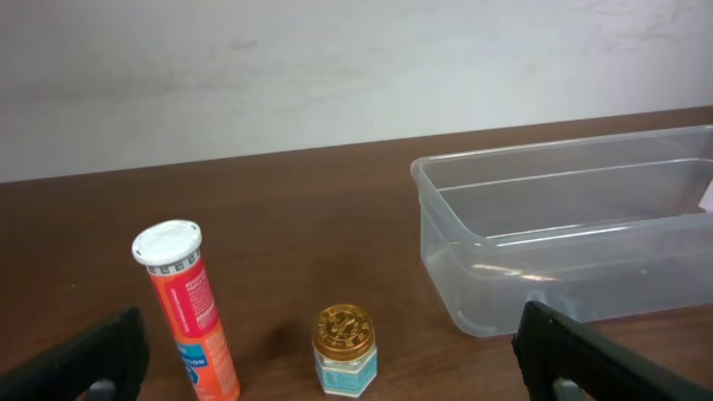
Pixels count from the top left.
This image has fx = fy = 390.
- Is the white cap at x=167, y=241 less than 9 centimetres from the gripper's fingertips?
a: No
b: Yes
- a
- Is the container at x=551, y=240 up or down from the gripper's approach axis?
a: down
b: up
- a
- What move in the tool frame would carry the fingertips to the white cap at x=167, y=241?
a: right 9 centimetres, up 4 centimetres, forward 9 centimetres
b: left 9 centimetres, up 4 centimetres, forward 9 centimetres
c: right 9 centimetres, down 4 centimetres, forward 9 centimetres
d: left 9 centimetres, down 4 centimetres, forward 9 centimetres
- d
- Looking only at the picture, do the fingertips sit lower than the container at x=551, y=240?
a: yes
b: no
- a
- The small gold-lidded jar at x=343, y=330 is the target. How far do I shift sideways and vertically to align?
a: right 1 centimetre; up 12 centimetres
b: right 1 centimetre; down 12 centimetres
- b
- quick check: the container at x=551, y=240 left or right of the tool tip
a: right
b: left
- a
